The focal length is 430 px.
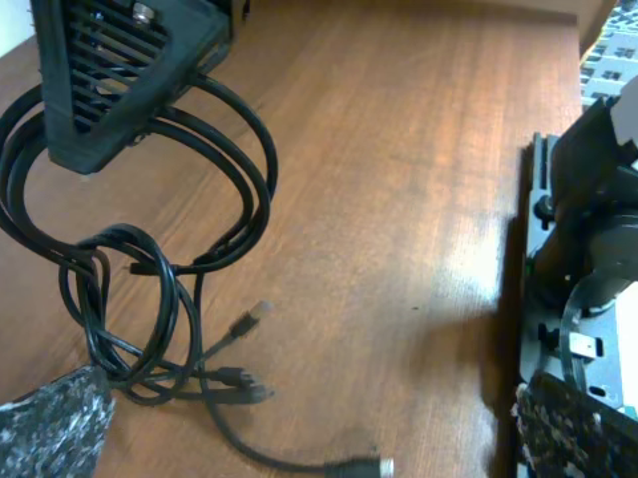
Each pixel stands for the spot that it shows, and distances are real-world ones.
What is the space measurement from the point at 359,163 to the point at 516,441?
11.99 inches

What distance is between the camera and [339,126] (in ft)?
1.707

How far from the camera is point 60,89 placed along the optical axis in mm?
152

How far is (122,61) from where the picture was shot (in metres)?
0.153

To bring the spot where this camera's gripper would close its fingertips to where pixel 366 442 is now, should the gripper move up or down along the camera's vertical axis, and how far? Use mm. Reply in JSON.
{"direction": "down", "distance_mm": 112}

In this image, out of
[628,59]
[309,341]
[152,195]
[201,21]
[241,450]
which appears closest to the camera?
[201,21]

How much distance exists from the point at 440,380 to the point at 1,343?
0.361m

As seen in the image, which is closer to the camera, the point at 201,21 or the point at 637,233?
the point at 201,21

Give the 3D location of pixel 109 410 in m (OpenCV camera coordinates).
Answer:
(-0.047, 0.039, 0.097)

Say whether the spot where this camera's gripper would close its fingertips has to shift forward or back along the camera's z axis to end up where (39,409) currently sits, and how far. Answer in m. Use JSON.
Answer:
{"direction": "back", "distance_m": 0.024}

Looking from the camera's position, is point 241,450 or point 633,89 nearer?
point 633,89

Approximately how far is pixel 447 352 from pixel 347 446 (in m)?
0.108

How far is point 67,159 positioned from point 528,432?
172mm

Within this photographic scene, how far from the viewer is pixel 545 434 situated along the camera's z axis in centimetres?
8.7

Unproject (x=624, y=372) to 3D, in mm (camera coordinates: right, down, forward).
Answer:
(239, 104, 330)

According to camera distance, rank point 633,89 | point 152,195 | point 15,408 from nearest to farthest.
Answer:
point 15,408
point 633,89
point 152,195

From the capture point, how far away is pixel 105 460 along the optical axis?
0.304m

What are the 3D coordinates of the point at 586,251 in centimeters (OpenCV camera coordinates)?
(17.4, 0.8, 27.6)

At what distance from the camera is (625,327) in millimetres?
354

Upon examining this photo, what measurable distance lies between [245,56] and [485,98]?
0.339 m

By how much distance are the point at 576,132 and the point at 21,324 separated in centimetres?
45.4

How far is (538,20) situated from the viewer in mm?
671

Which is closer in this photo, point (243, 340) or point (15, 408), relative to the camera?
point (15, 408)

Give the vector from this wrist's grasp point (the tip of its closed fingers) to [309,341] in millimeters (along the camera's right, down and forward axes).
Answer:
(-8, 51, 259)

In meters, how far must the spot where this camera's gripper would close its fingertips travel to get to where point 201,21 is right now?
0.125

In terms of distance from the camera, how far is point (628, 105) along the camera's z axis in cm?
23.9

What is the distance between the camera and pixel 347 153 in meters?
0.492
